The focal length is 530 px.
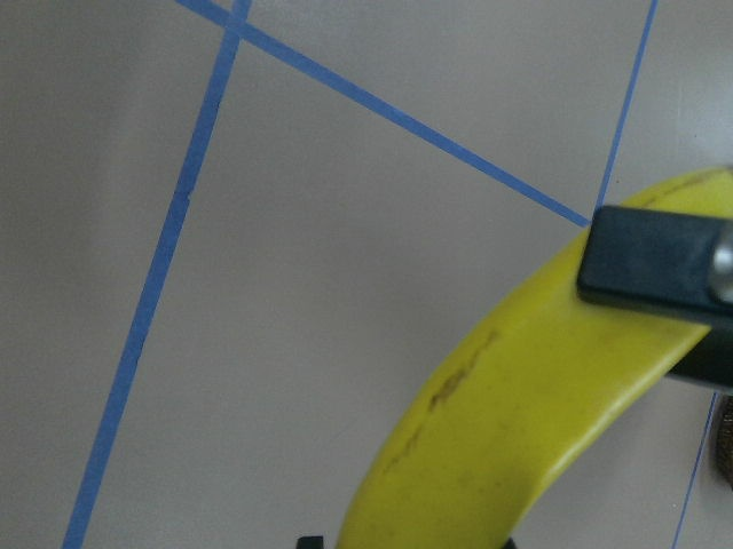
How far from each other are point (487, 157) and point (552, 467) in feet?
1.187

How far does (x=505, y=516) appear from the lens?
10.9 centimetres

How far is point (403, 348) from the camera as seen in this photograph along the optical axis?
41.6cm

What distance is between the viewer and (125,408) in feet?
0.995

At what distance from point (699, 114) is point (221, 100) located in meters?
0.576

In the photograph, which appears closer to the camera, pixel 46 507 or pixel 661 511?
pixel 46 507

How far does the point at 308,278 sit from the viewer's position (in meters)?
0.359

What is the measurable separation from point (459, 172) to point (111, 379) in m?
0.288

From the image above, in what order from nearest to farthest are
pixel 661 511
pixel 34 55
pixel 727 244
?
1. pixel 727 244
2. pixel 34 55
3. pixel 661 511

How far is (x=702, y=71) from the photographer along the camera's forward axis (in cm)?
61.4

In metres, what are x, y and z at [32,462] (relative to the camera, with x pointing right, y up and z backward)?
(-0.177, -0.099, -0.280)

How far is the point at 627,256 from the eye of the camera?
112 millimetres

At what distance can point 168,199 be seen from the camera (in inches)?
11.86

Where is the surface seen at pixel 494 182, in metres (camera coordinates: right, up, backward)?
(0.108, 0.080, -0.448)

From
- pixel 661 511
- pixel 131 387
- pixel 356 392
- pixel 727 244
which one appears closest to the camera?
pixel 727 244

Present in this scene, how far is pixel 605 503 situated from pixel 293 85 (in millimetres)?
585

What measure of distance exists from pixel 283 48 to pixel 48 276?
0.188 m

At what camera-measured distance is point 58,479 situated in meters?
0.288

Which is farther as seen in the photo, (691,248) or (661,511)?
(661,511)

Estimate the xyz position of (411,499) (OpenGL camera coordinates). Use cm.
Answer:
(1.0, -4.8, -11.4)

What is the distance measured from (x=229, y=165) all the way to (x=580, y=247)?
242 mm

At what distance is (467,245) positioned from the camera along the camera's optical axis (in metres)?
0.441
